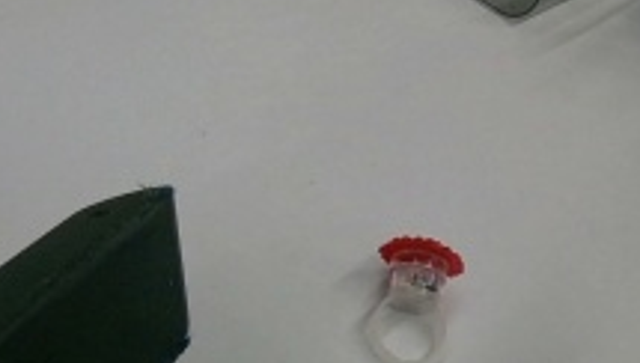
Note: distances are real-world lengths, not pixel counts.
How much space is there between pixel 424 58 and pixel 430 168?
2.81 inches

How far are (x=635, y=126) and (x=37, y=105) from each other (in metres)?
0.238

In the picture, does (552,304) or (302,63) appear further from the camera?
(302,63)

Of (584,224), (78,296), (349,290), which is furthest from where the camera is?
(584,224)

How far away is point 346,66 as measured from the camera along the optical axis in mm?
268

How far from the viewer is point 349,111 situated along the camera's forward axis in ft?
0.814

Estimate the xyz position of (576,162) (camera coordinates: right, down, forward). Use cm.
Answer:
(10.4, -0.8, 25.0)

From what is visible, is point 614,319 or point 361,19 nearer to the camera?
point 614,319

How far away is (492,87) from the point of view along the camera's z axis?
0.277 m

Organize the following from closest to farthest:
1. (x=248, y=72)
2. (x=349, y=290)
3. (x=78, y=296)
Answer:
(x=78, y=296) < (x=349, y=290) < (x=248, y=72)

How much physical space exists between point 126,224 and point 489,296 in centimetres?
14.1

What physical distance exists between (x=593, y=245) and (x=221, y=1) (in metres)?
0.183

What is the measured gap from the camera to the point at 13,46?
242 millimetres

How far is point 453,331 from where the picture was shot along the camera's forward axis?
7.30 inches

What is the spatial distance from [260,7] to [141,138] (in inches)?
3.77

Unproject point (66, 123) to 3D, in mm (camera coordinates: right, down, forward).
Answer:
(-77, -18, 220)

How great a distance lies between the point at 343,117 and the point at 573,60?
0.447 ft

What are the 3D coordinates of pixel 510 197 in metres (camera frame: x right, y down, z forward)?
(0.070, 0.006, 0.229)

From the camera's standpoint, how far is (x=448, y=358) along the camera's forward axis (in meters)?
0.179

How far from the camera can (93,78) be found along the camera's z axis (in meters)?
0.237

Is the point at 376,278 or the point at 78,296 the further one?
the point at 376,278

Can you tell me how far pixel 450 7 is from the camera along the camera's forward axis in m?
0.319

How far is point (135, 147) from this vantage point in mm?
218
